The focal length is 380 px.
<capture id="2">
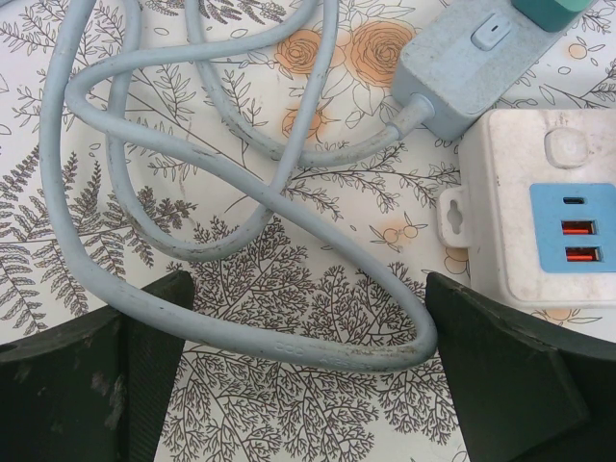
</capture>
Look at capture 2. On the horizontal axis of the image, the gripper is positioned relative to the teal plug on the left.
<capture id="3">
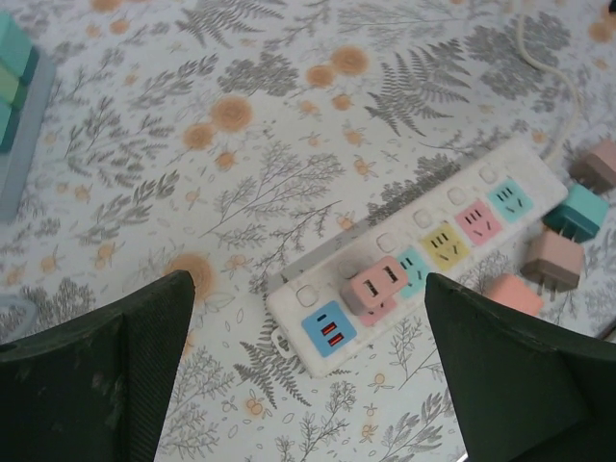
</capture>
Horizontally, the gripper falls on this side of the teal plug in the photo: left
